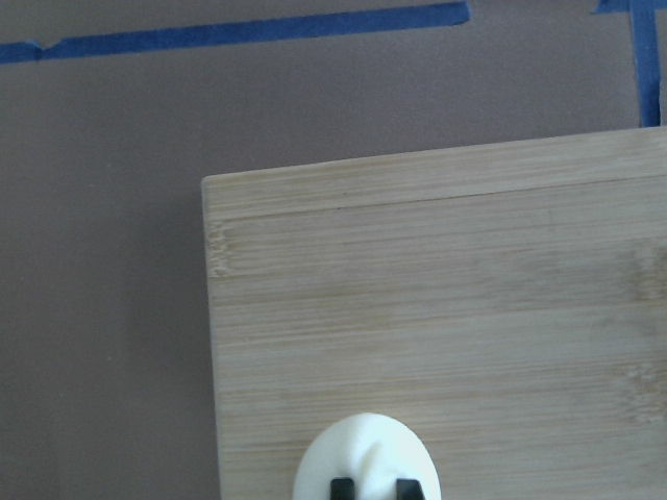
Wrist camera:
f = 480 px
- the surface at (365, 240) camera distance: 190 millimeters
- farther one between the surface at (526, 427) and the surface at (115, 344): The surface at (115, 344)
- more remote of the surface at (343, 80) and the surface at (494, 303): The surface at (343, 80)
